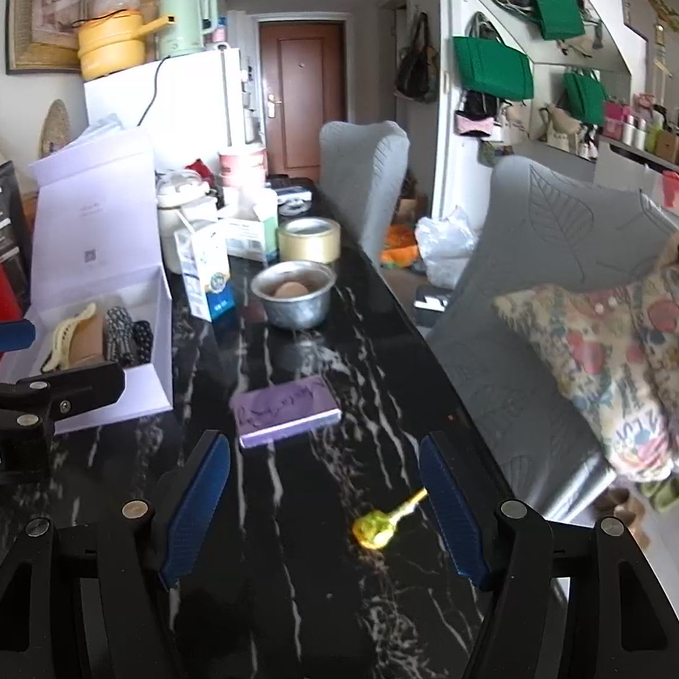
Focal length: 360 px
1. The purple note @ (274, 412), length end to end in cm? No need to be exact.
9 centimeters
2. Give an estimate of the distance between the purple note @ (274, 412) and the tape roll @ (304, 237). Use cm. No need to be exact.
32 centimeters
3. Which is farther from the spot the photo was taken from, the tape roll @ (304, 237) or the purple note @ (274, 412)?
the tape roll
